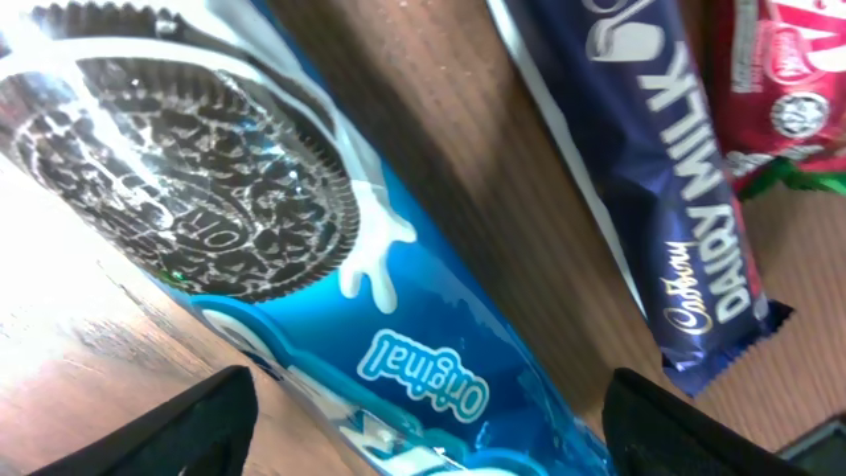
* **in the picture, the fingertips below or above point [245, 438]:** above
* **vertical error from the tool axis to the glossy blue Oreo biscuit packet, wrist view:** up 1.0 inches
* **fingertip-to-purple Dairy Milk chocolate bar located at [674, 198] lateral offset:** right 2.1 inches
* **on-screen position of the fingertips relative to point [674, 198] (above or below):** below
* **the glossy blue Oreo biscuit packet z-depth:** 2.9 inches
